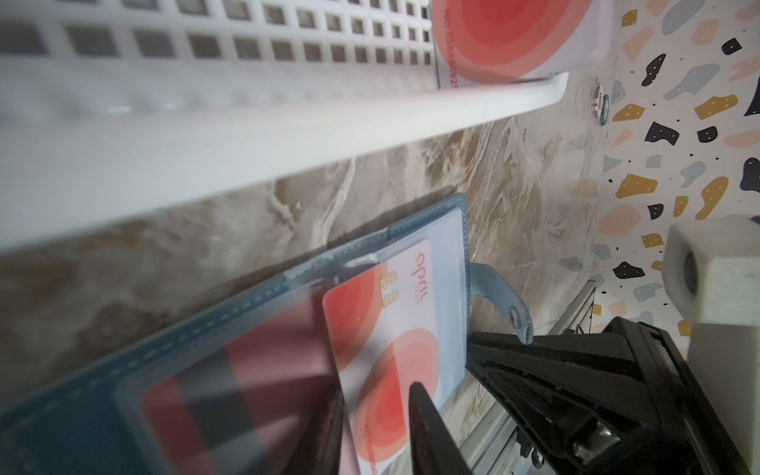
Operator: In the picture, is moving to the white slotted basket at <164, 103> from the centre a move towards or away from the right edge?
Robot: away from
Operator: For the slowest grab of the card holder at <93, 424>, should the gripper parked at the left or right edge of the picture be used?
Robot: right
